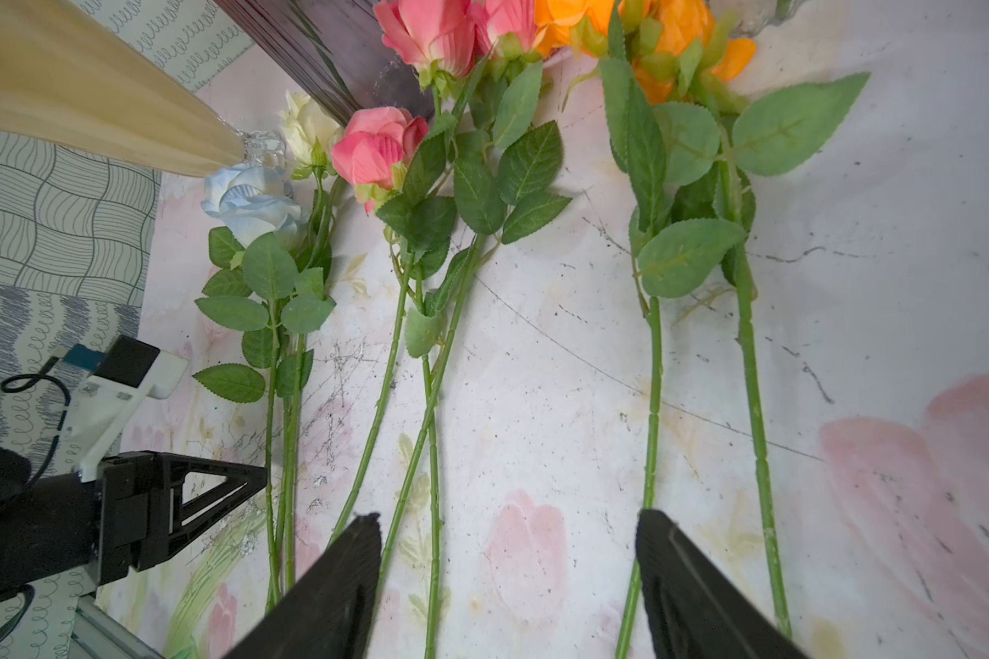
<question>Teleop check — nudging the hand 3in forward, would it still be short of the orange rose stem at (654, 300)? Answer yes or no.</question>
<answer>yes</answer>
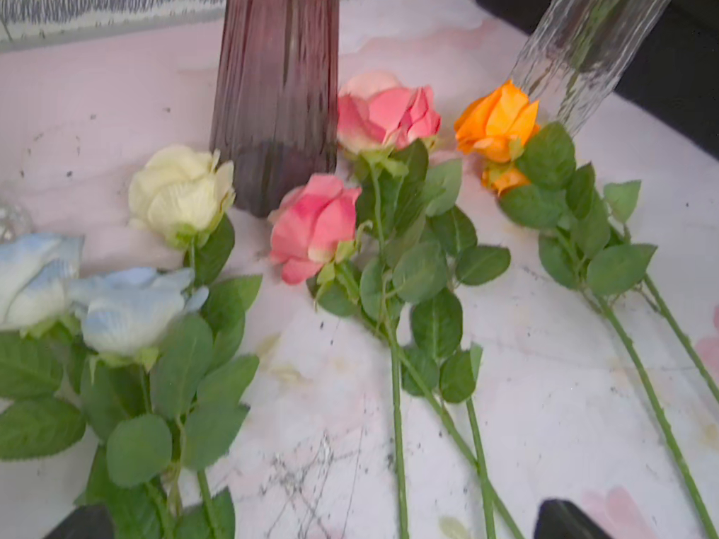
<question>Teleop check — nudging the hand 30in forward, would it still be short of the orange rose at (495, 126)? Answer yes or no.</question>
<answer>no</answer>
